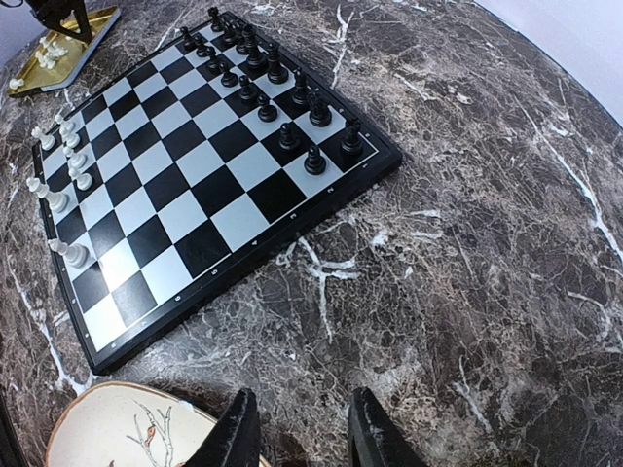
I want to know how far the surface at (137, 248) is from the camera. Answer in millimeters.

229 millimeters

Check which of the dark marbled table at (487, 244) and the surface at (513, 36) is farther from the camera.

The surface at (513, 36)

